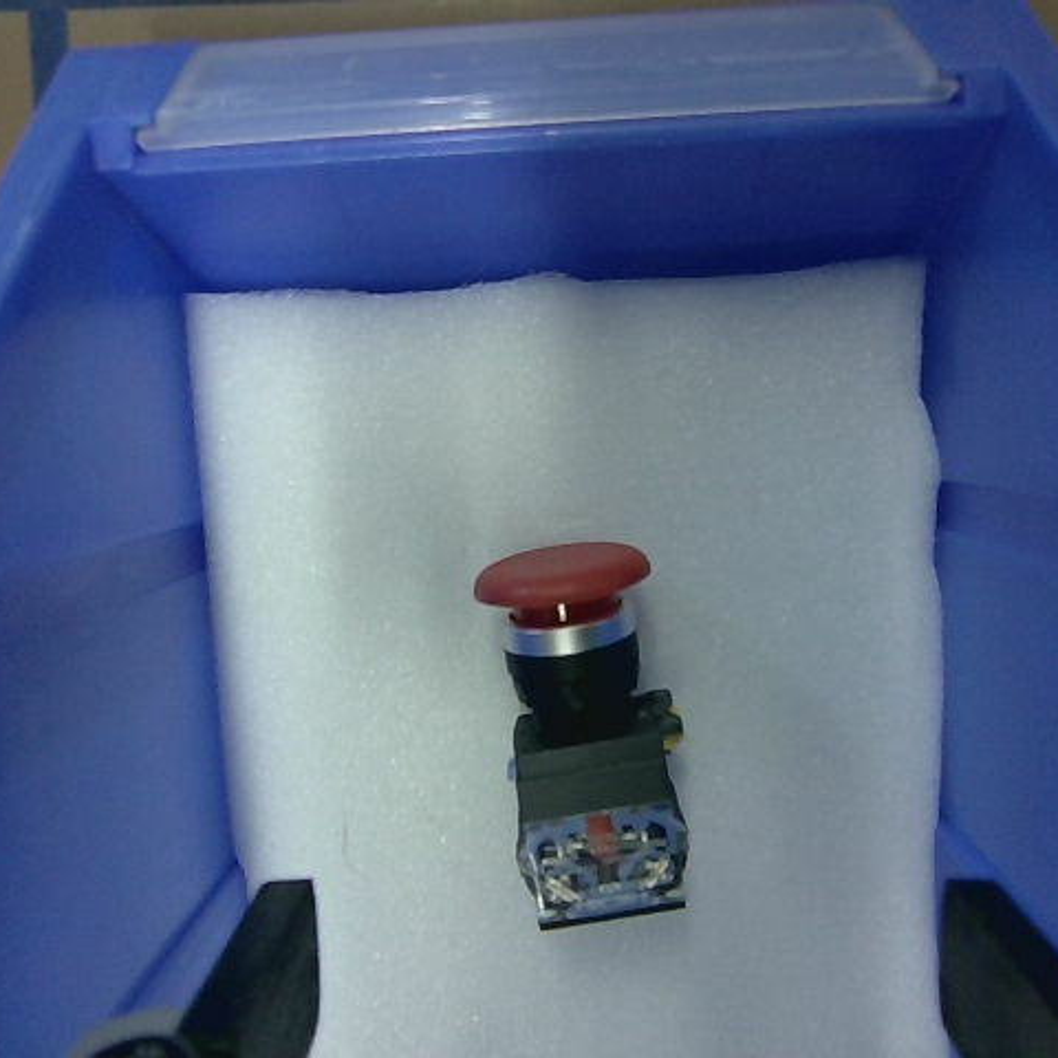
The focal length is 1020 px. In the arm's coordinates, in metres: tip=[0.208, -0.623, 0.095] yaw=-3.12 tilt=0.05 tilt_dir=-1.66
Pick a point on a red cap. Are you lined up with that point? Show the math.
Red cap: at (556, 585)
Going straight down, the gripper lands at: (618, 786)
Gap right in the image ~ -0.012 m
Gap up in the image ~ 0.043 m
Image right, in the arm's axes = (cos(yaw), sin(yaw)) = (cos(-3.12), sin(-3.12)) = (-1.000, -0.022)
Image up, in the arm's axes = (-sin(yaw), cos(yaw)) = (0.022, -1.000)
Move = gap right * image right + gap up * image up = -0.012 * (-1.000, -0.022) + 0.043 * (0.022, -1.000) = (0.013, -0.043) m
Goal = tip + move = (0.208, -0.623) + (0.013, -0.043) = (0.221, -0.666) m
Distance to move = sqrt(0.013**2 + (-0.043)**2) = 0.045 m
Lined up (within 0.02 m)? 0.045 >= 0.02, so no
